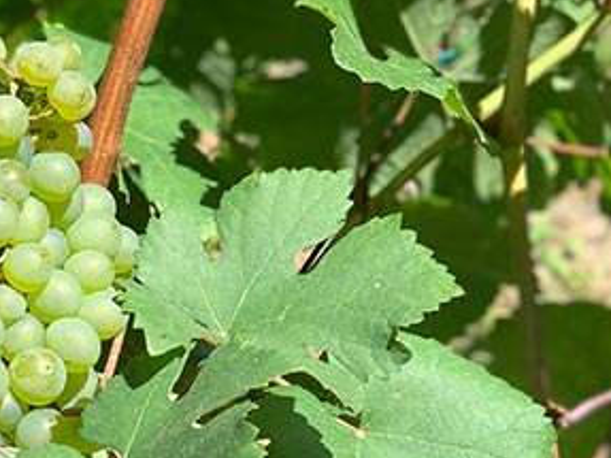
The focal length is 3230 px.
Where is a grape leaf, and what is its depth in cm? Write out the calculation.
Location: (273, 282)
Edge pixels: (124, 295), (443, 269)
Size in pixels = sqrt((443 - 124)^2 + (295 - 269)^2) = 320 px
Actual size ≈ 7.7 cm
Distance from the camera = focal length * actual size / size in pixels = 3230 * 7.7 / 320 = 77.7 cm
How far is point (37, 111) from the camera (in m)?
0.803
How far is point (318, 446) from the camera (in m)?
0.766
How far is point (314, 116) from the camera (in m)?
1.041
